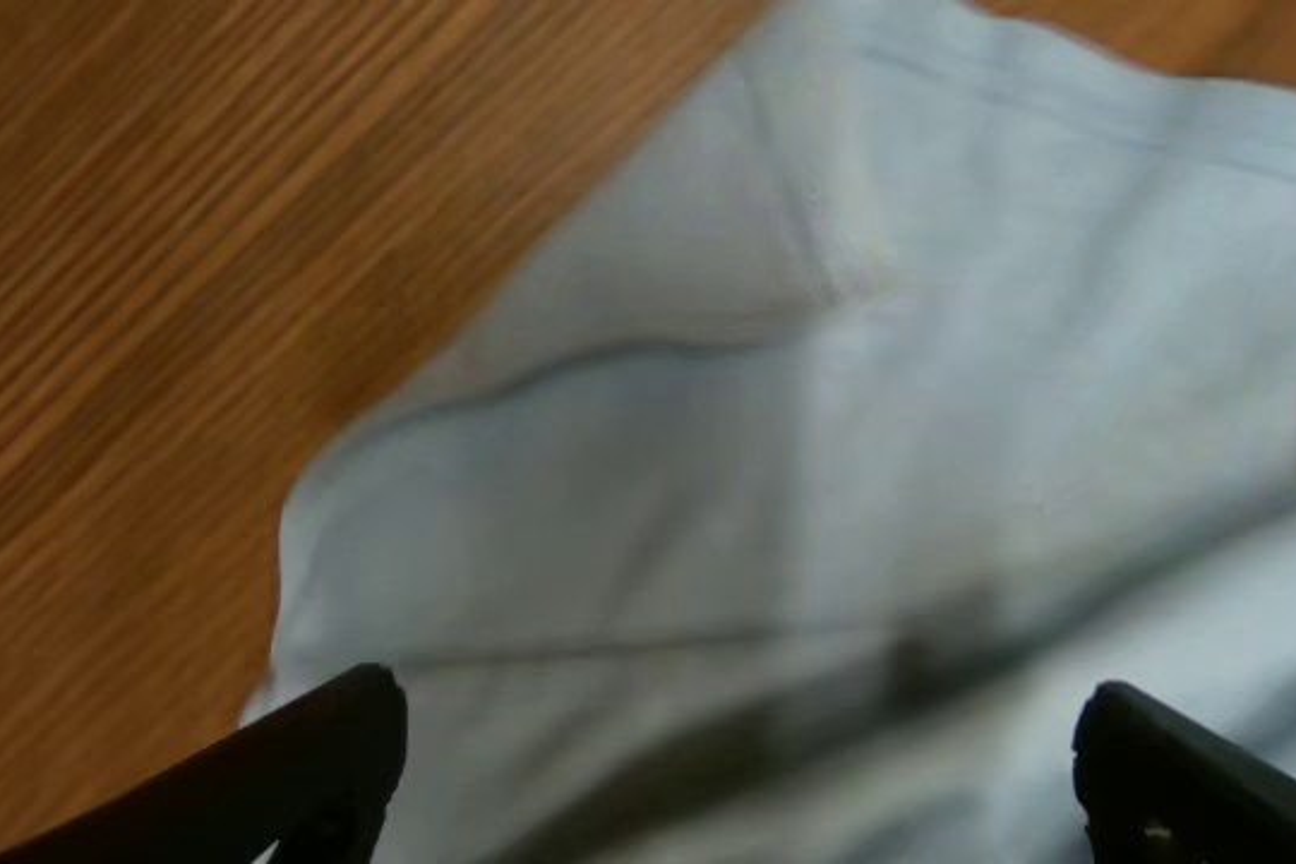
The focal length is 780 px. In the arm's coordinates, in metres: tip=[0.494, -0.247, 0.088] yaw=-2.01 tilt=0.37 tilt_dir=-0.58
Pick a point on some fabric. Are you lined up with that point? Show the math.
Fabric: at (884, 380)
Going straight down, the gripper lands at: (721, 547)
Gap right in the picture ≈ 0.037 m
Gap up in the picture ≈ 0.039 m
Picture right, in the arm's axes = (cos(yaw), sin(yaw)) = (cos(-2.01), sin(-2.01)) = (-0.425, -0.905)
Picture up, in the arm's axes = (-sin(yaw), cos(yaw)) = (0.905, -0.425)
Move = gap right · picture right + gap up · picture up = 0.037 · (-0.425, -0.905) + 0.039 · (0.905, -0.425) = (0.020, -0.050) m
New position = tip + move = (0.494, -0.247) + (0.020, -0.050) = (0.514, -0.297) m
Length of the move = √(0.020² + (-0.050)²) = 0.054 m
Lined up (within 0.02 m)? 0.054 ≥ 0.02, so no
